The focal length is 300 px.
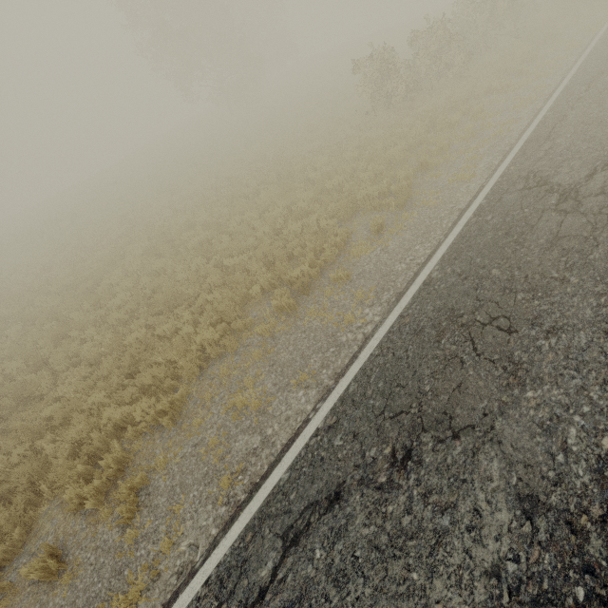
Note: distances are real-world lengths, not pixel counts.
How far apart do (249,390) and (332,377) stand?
173 centimetres

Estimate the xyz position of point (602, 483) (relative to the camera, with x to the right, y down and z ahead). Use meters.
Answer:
(3.11, 1.86, 3.16)

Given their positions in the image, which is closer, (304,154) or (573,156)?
(573,156)

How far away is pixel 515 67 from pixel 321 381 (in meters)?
16.2

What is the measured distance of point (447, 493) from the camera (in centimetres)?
357

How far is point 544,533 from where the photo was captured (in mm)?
3057

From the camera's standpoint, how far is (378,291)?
6.70 metres

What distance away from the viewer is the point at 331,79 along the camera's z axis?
2714 centimetres

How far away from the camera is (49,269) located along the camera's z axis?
16.2 metres

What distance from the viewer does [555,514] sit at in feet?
10.3

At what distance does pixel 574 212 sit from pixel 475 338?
3.66m

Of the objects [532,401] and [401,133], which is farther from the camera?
[401,133]

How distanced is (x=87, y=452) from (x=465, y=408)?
285 inches

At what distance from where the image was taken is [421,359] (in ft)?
16.2

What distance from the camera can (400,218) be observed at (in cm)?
841

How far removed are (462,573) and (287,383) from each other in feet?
11.7

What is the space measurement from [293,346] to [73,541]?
4.94m

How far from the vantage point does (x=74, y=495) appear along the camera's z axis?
5.41m

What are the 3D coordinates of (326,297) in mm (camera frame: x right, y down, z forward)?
(516, -143, 7031)

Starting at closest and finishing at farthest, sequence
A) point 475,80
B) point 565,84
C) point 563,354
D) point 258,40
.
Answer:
point 563,354
point 565,84
point 475,80
point 258,40

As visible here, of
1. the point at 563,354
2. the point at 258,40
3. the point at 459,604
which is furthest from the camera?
the point at 258,40

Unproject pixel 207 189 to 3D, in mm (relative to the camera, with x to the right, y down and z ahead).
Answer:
(-5023, -5963, 15836)

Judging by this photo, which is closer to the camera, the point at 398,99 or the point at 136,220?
the point at 398,99
